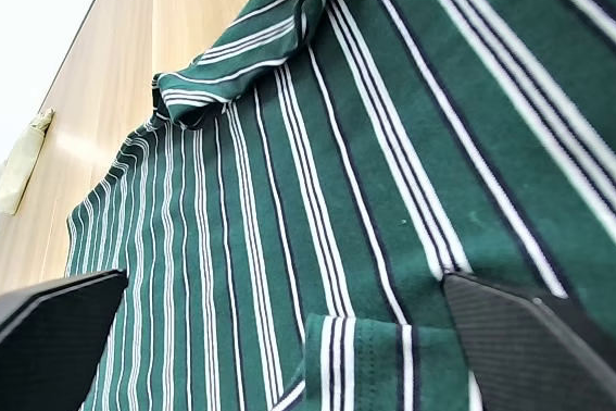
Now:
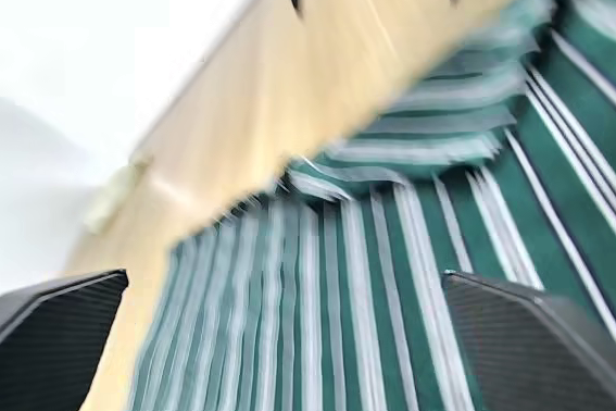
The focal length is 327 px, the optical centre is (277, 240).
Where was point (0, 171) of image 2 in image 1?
out of view
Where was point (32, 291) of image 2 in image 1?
on the gripper
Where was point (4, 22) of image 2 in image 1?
out of view
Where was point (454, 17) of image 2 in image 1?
out of view
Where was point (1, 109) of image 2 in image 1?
out of view
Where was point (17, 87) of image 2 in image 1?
out of view
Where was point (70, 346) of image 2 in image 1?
on the gripper
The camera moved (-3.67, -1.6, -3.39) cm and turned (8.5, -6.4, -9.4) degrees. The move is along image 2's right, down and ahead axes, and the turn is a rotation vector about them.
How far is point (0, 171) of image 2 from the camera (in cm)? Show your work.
Match in image 1: out of view, so can't triangulate
Depth by eye ≈ 74.2 cm
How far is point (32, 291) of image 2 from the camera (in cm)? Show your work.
Match in image 1: it moves with the camera, so can't triangulate
Depth by eye ≈ 6.5 cm
